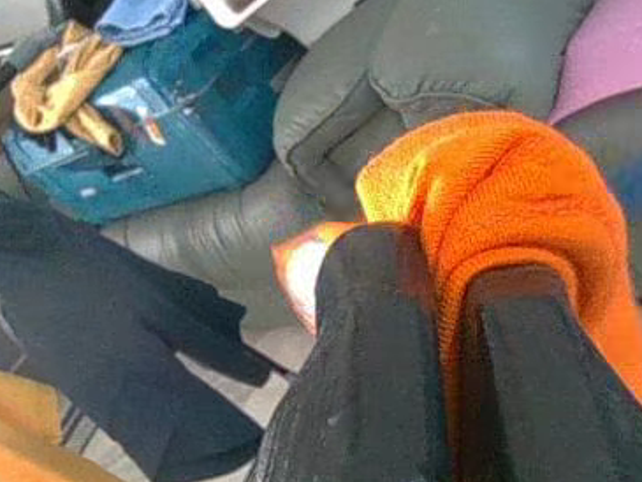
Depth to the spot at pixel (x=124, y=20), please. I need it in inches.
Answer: Close to 45.1 in.
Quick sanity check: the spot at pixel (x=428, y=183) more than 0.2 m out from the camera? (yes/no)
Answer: no
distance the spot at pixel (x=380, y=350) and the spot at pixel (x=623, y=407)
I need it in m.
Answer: I get 0.023 m.
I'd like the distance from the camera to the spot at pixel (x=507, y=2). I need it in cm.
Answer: About 82.4 cm from the camera.
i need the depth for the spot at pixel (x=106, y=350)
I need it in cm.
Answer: About 73.1 cm from the camera.
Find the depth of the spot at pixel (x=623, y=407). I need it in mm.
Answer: It's roughly 63 mm from the lens.
